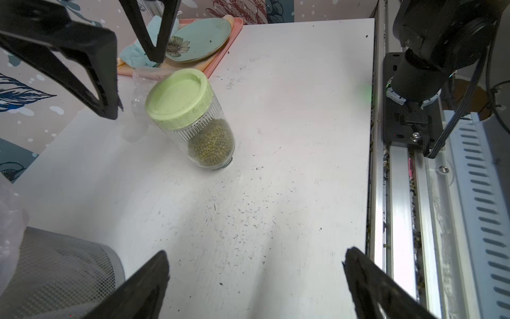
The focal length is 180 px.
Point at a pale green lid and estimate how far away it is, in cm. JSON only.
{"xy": [179, 99], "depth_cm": 21.2}
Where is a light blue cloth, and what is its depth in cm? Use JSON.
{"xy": [133, 55], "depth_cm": 53.4}
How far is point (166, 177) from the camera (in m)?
0.326
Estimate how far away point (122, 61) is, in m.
0.555
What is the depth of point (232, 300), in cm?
21.6
